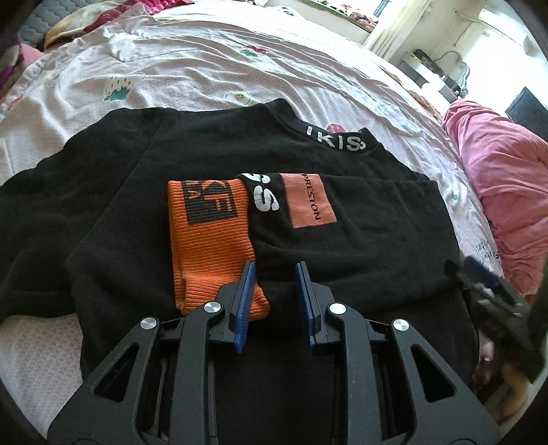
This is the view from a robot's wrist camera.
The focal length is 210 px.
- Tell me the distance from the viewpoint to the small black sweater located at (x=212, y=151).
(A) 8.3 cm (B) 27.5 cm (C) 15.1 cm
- (C)
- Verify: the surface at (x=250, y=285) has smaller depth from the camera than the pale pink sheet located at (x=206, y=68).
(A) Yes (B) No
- (A)
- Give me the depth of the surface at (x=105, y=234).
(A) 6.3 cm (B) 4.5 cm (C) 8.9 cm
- (C)
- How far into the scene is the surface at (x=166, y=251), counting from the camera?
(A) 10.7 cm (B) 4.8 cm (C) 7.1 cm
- (A)
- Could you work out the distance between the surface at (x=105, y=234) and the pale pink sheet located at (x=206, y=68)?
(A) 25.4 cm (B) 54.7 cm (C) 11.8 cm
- (A)
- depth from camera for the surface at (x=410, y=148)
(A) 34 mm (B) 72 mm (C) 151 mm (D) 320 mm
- (D)
